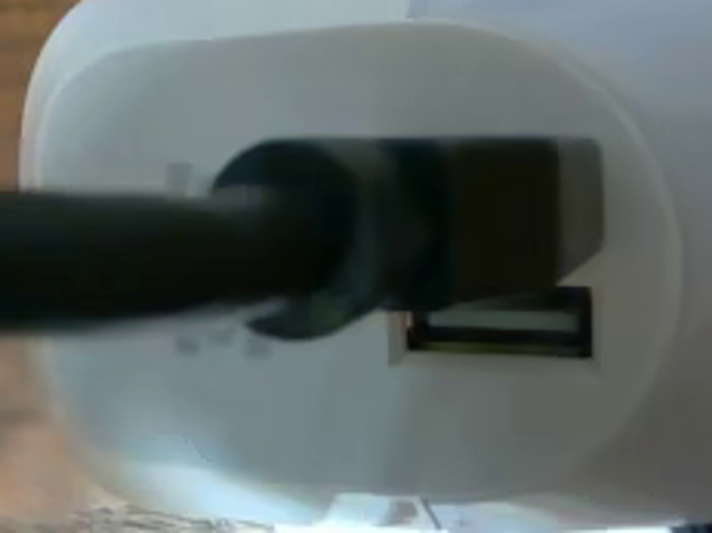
Q1. How far is the surface at (x=682, y=500) from me, looking through this camera? Use inches.
A1. The depth of the surface at (x=682, y=500) is 3.2 in.

Q2. Looking at this photo, what's the depth of the surface at (x=130, y=476)? Use inches.
A2. The camera's distance to the surface at (x=130, y=476) comes out to 3.6 in.

Q3. From where this photo was taken, how far away is the surface at (x=584, y=315)? Use inches.
A3. The surface at (x=584, y=315) lies at roughly 3.0 in from the camera.

Q4. If I'm looking through this camera, how far away is the surface at (x=482, y=355)? Use inches.
A4. The camera's distance to the surface at (x=482, y=355) comes out to 3.1 in.

Q5. Give me the depth of the surface at (x=651, y=29). Use inches.
A5. Along the camera's viewing axis, the surface at (x=651, y=29) is 3.0 in out.

Q6. So how far away from us is the surface at (x=676, y=189) in this picture? Use inches.
A6. In camera coordinates, the surface at (x=676, y=189) has a depth of 2.9 in.

Q7. I need the actual distance from the surface at (x=482, y=355) to the surface at (x=682, y=500), not the on-screen one. Use inches.
A7. The direct distance between the surface at (x=482, y=355) and the surface at (x=682, y=500) works out to 0.7 in.

Q8. What depth does the camera see the surface at (x=300, y=53) at? Use inches.
A8. The surface at (x=300, y=53) lies at roughly 3.2 in from the camera.

